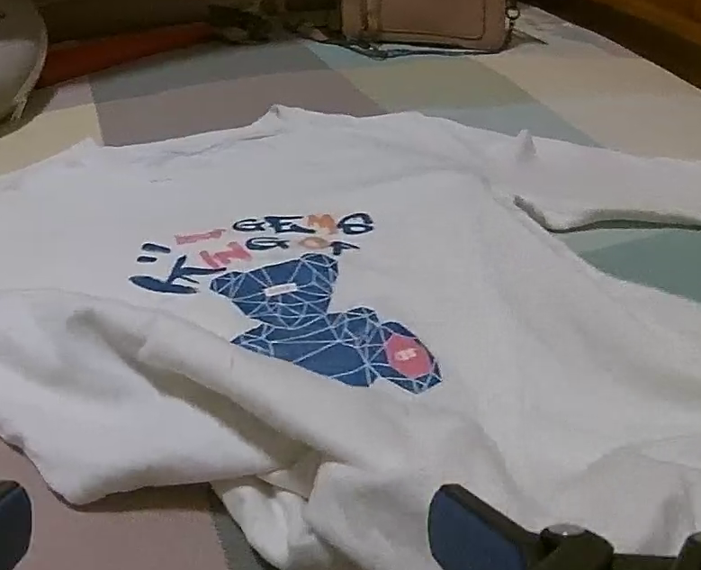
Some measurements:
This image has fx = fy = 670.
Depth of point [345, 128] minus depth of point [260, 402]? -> It's 0.299 metres farther away.
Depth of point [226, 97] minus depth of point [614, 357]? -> It's 0.266 metres farther away.
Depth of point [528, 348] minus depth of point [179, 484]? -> It's 0.076 metres farther away.
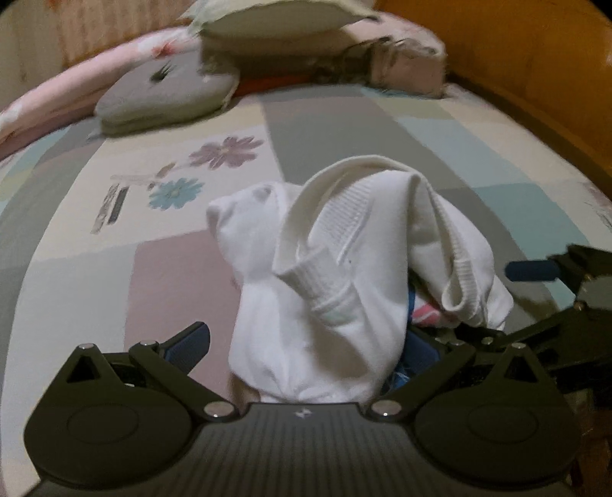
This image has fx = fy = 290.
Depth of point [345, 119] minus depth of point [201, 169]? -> It's 0.105 metres farther away.
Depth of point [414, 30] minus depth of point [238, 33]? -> It's 0.184 metres farther away.
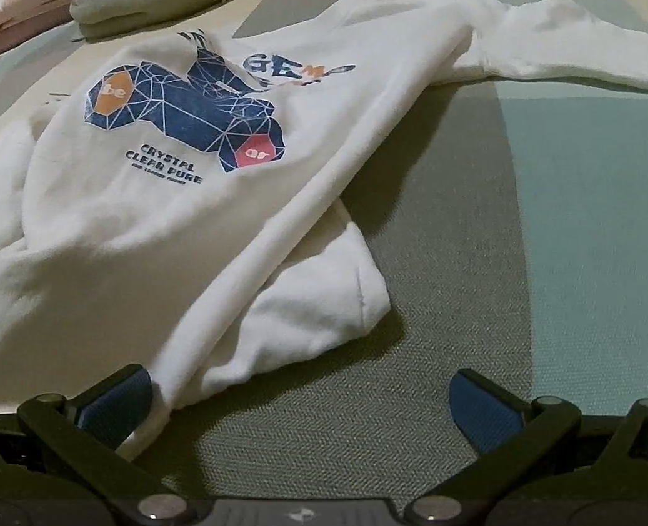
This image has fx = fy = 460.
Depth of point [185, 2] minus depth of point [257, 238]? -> It's 0.363 metres farther away.
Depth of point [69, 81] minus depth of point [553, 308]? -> It's 0.341 metres farther away.
